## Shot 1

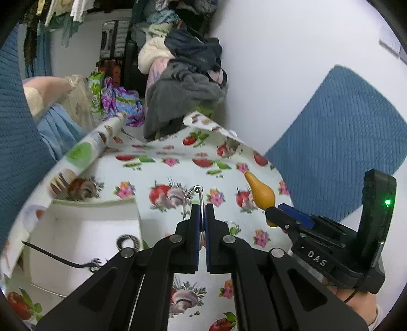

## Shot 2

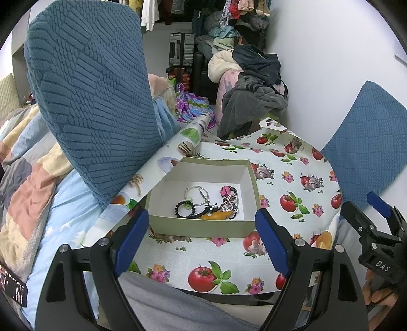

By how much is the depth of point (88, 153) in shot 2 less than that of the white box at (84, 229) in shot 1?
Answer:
6.2 cm.
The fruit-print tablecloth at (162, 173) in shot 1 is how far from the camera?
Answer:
Approximately 42.3 cm.
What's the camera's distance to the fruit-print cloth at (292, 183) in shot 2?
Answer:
Approximately 50.9 cm.
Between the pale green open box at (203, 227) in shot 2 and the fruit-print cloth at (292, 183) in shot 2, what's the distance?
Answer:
Approximately 39.2 cm.
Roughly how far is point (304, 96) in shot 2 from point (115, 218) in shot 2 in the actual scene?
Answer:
Approximately 111.6 cm.
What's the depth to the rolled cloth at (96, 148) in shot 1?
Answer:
Approximately 37.9 cm.
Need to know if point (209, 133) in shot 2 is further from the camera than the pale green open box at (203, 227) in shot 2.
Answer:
Yes.
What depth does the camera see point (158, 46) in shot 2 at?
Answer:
Approximately 163.8 cm.
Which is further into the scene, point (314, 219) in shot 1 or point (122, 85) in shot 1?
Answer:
Point (122, 85) in shot 1.
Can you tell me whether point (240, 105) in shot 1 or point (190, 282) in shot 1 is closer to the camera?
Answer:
Point (190, 282) in shot 1.
